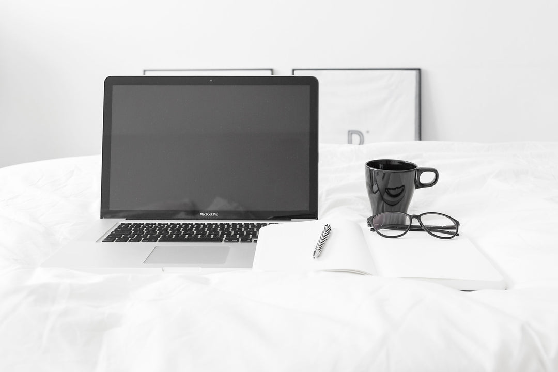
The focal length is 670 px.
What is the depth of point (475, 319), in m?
0.641
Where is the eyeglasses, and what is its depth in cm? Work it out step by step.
Position in the image: (405, 224)
Opposite edges: (368, 222), (459, 225)
Size in the image = sqrt((459 - 368)^2 + (225 - 222)^2) = 91 px
Actual size ≈ 13.3 cm
Distance from the camera = focal length * actual size / size in the image = 670 * 13.3 / 91 = 97.9 cm
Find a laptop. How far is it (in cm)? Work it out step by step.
Position in the image: (199, 172)
Opposite edges: (44, 263), (316, 105)
Size in the image = sqrt((316 - 44)^2 + (263 - 105)^2) = 315 px
Actual size ≈ 52.5 cm
Distance from the camera = focal length * actual size / size in the image = 670 * 52.5 / 315 = 111.7 cm
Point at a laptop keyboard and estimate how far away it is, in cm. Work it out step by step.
Position in the image: (184, 232)
Opposite edges: (103, 239), (266, 224)
Size in the image = sqrt((266 - 103)^2 + (239 - 224)^2) = 164 px
Actual size ≈ 25.3 cm
Distance from the camera = focal length * actual size / size in the image = 670 * 25.3 / 164 = 103.4 cm
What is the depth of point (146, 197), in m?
1.117
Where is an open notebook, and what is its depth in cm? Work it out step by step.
Position in the image: (376, 253)
Opposite edges: (258, 239), (501, 275)
Size in the image = sqrt((501 - 258)^2 + (275 - 239)^2) = 246 px
Actual size ≈ 32.0 cm
Distance from the camera = focal length * actual size / size in the image = 670 * 32.0 / 246 = 87.2 cm
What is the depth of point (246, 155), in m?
1.130
